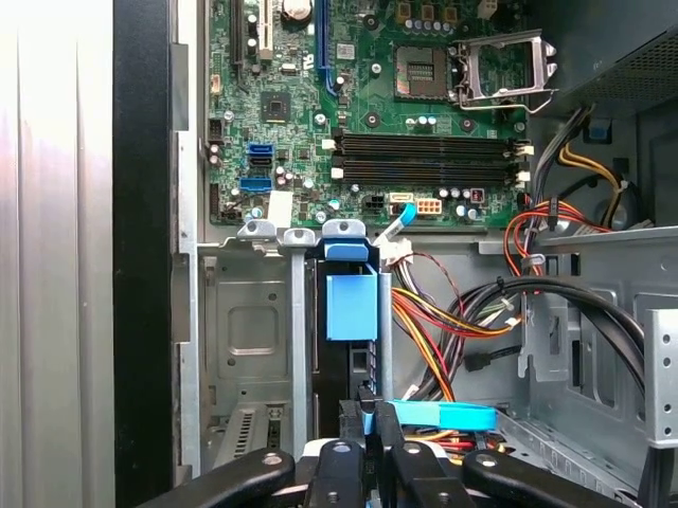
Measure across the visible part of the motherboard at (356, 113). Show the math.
True size ≈ 24.0 cm
Edge pixels: (209, 113), (525, 113)
Size in the image = 525 − 209 = 316 px
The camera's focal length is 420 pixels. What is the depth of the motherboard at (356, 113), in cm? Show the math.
Depth = focal length × true size / size in the image = 420 × 24.0 / 316 = 31.9 cm
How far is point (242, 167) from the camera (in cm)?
30.0
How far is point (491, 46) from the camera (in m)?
0.323
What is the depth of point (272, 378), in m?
0.314
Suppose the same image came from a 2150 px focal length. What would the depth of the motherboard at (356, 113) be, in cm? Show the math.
Depth = focal length × true size / size in the image = 2150 × 24.0 / 316 = 163.3 cm
